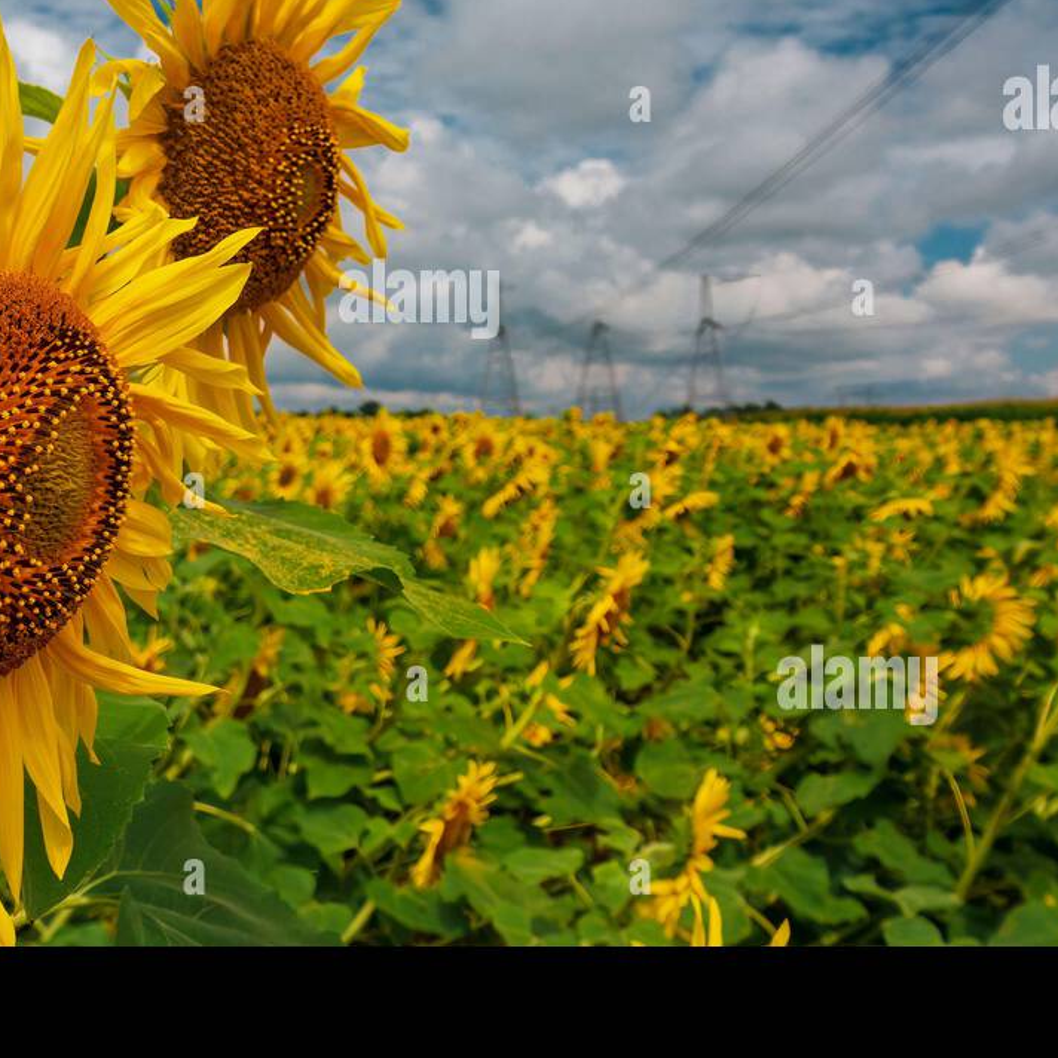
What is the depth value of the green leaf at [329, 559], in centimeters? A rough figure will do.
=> 42 cm
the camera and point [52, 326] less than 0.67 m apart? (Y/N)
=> Y
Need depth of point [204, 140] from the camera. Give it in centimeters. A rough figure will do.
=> 62 cm
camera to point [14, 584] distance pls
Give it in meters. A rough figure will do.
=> 0.42 m
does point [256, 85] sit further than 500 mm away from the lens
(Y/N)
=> Y
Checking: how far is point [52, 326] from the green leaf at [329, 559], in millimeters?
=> 122 mm
